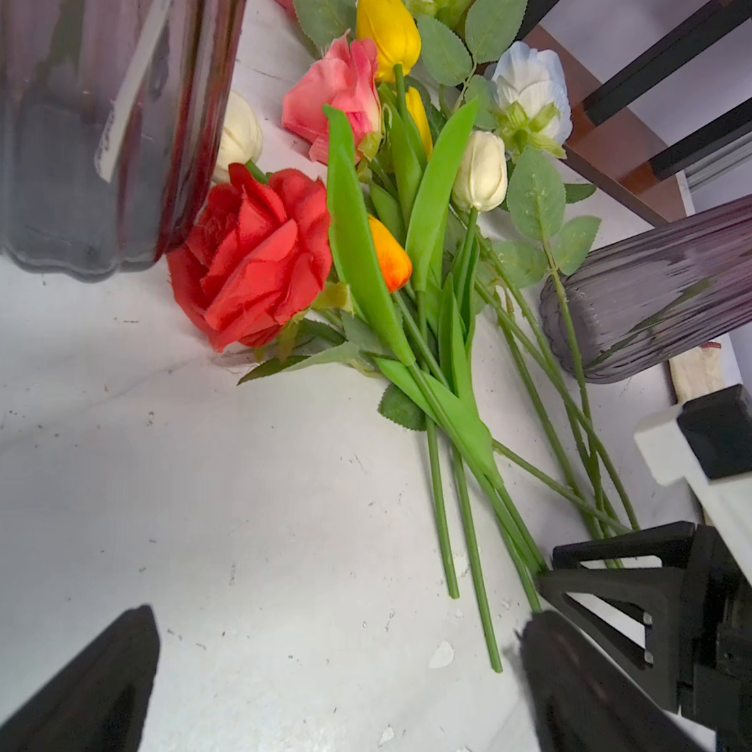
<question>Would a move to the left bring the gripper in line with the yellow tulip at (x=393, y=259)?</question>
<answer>no</answer>
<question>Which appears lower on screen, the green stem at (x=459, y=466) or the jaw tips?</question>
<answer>the jaw tips</answer>
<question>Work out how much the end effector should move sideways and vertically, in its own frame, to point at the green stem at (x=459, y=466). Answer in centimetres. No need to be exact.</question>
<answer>7 centimetres to the right, 7 centimetres down</answer>
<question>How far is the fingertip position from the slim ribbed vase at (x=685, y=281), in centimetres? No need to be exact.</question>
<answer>around 32 centimetres</answer>
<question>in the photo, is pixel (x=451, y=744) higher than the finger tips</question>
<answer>no</answer>
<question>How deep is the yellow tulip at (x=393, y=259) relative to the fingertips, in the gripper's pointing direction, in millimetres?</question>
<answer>around 168 millimetres</answer>
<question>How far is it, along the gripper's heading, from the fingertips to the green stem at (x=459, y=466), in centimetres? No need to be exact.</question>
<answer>around 15 centimetres</answer>
